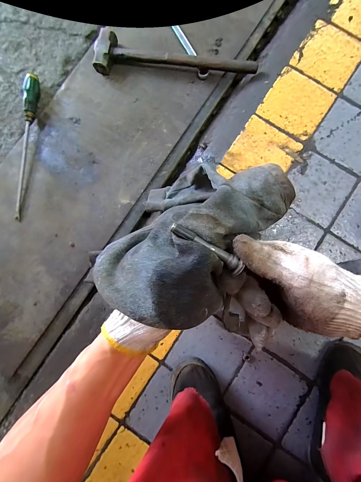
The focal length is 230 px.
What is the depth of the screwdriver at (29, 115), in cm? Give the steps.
Edge pixels: (28, 72), (19, 221)
Physical span across the line of sight ≈ 38.0 cm
Apparent span = √((28 - 19)² + (221 - 72)²) = 149 px
Distance = focal length × physical span / apparent span = 230 × 38.0 / 149 = 58.7 cm
